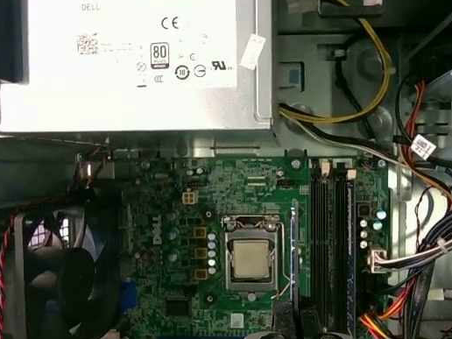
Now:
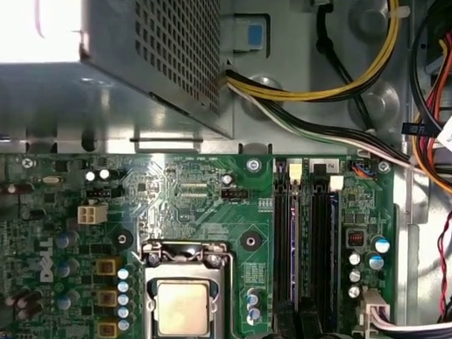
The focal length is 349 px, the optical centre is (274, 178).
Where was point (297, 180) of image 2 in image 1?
[326, 173]
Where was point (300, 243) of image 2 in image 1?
[327, 214]
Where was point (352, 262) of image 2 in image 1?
[362, 225]
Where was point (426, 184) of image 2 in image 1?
[409, 174]
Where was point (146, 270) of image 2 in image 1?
[226, 234]
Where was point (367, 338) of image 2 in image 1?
[372, 272]
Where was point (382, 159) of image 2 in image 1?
[380, 159]
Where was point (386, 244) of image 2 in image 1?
[384, 214]
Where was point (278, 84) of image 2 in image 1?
[311, 109]
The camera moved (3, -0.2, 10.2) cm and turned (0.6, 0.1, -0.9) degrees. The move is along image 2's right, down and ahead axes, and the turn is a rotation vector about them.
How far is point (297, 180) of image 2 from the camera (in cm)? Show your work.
Same point in image 1: (326, 173)
Lens distortion: small
Without the rotation = (326, 173) rotated by (-0.6, -0.1, 0.9) degrees = (325, 177)
Parallax in x = 325 - 297 = 28 px
Pixels from centre = 325 - 274 = 51 px
Depth = (focal length × move right - pixels from centre × move ahead) / parallax = (349 × 3 - 51 × 10.2) / 28 = (1047 - 520.2) / 28 = 526.8 / 28 = 18.8 cm
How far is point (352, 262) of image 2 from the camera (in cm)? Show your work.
Same point in image 1: (362, 225)
Lens distortion: small
Without the rotation = (362, 225) rotated by (-0.6, -0.1, 0.9) degrees = (361, 230)
Parallax in y = 230 - 262 = -32 px
Pixels from centre = 230 - 178 = 52 px
Depth = (focal length × move down - pixels from centre × move ahead) / parallax = (349 × (-0.2) - 52 × 10.2) / (-32) = (-69.8 - 530.4) / (-32) = -600.2 / (-32) = 18.8 cm
